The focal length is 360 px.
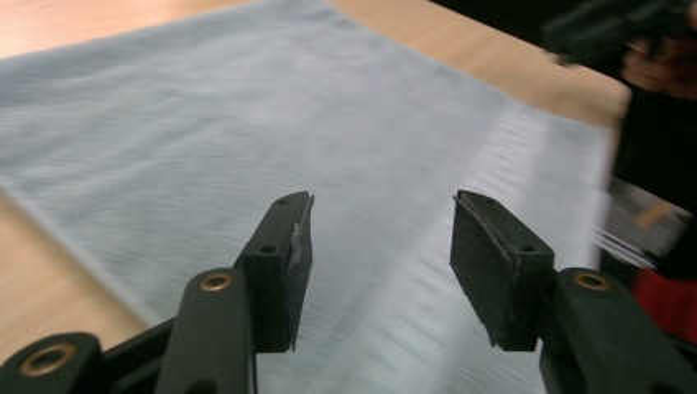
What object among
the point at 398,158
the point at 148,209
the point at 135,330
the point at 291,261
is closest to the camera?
the point at 291,261

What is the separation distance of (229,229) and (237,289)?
0.494 ft

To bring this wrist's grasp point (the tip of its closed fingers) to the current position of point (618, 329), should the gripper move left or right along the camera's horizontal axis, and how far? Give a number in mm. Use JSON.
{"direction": "right", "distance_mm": 33}

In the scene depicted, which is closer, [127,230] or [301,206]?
[301,206]

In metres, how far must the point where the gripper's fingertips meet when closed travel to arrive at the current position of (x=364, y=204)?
0.131

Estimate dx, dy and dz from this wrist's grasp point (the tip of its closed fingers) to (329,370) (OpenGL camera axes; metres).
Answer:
(-0.019, -0.073, -0.052)

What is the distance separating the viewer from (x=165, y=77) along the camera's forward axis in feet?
0.974

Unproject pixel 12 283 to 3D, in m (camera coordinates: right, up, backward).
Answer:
(-0.155, -0.040, -0.163)

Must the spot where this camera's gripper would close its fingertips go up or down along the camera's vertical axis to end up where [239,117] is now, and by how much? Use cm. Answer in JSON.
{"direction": "up", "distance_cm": 7.1}

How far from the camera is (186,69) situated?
31.1 centimetres

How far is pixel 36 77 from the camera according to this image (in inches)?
10.42

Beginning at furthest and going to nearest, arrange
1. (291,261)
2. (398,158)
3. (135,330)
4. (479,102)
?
1. (479,102)
2. (398,158)
3. (135,330)
4. (291,261)

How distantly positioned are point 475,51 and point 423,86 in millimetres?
157

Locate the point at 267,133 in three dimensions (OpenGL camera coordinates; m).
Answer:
(-0.063, 0.049, -0.274)

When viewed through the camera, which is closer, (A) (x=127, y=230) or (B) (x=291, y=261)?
(B) (x=291, y=261)

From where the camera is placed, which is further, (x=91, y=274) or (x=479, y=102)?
(x=479, y=102)

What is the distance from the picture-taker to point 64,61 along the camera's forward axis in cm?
28.5

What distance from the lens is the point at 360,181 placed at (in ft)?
0.849

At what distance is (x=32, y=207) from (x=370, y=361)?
7.75 inches

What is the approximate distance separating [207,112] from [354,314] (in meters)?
0.193

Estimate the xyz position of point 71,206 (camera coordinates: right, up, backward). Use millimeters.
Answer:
(-154, -5, -197)

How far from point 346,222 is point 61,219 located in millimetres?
157

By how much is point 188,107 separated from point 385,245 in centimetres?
18.6

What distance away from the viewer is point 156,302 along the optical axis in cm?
17.1

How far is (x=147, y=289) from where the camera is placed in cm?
17.4

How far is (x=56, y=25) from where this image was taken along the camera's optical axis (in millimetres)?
322

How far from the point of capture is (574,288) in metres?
0.065
